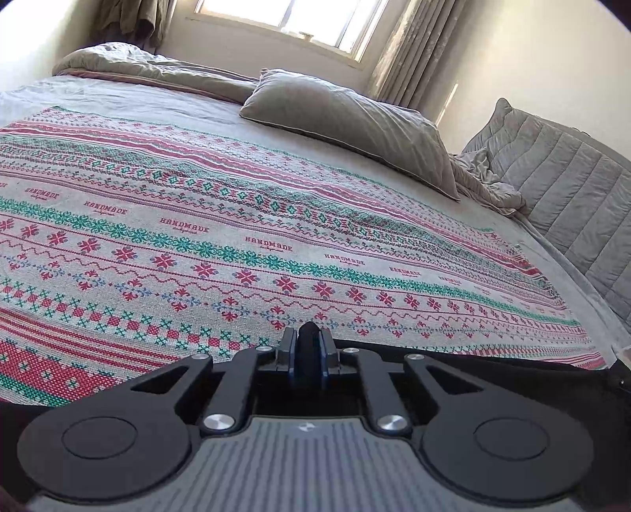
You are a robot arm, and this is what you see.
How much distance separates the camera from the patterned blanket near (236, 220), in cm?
23.1 cm.

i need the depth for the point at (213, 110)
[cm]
55.0 cm.

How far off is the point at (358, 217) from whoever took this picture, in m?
0.326 m.

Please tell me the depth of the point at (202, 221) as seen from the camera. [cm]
21.3 cm.

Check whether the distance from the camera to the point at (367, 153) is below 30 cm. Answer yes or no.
No.

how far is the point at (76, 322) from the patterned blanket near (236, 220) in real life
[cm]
14.9 cm.

